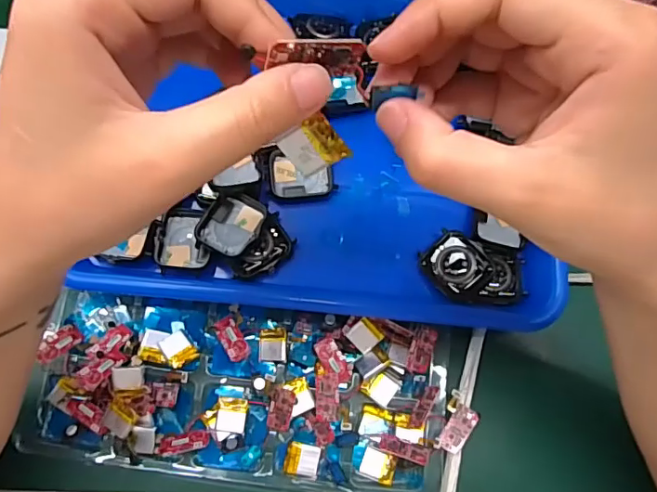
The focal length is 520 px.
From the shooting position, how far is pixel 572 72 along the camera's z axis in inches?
6.03

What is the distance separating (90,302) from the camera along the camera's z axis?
33.8 centimetres

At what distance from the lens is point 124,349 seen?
0.318 metres

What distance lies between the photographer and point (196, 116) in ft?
0.454

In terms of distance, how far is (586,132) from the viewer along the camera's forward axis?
0.155 metres

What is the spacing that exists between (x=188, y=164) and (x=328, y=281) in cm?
21.6

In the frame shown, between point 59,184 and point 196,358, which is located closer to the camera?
point 59,184

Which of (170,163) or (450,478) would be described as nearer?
(170,163)

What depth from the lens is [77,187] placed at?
0.436 ft

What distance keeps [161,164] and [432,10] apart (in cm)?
8.9

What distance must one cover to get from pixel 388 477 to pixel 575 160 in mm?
230

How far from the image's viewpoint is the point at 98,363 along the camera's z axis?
309 mm

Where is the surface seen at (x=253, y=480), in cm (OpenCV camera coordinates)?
(-4.6, 14.3, 30.8)

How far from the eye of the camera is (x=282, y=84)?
0.146 metres

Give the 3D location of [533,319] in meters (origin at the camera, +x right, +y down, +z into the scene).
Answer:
(0.126, 0.046, 0.324)

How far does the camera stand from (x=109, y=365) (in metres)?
0.310

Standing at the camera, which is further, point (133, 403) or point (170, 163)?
point (133, 403)

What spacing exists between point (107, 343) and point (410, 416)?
0.639ft

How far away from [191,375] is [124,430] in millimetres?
50

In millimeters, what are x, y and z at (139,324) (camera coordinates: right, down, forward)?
(-124, 51, 332)

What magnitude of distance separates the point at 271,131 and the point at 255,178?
187 mm
